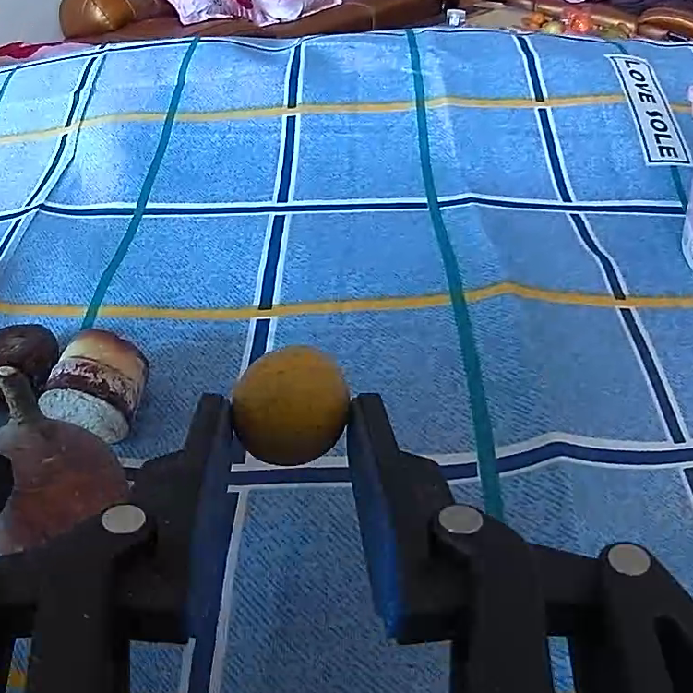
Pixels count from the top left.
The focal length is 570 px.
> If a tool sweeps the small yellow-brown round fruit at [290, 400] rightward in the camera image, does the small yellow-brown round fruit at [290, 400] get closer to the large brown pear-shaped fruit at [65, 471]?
No.
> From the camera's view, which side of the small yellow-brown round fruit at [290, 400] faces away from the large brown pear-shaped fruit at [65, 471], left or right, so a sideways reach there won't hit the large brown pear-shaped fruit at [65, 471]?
Right.
